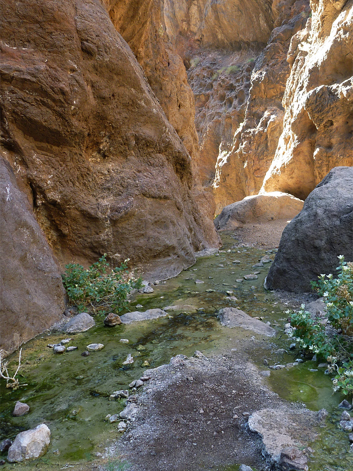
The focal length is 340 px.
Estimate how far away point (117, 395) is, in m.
2.174
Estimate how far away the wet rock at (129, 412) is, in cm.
197.0
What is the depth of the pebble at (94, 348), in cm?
293.2
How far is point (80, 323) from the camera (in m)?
3.385
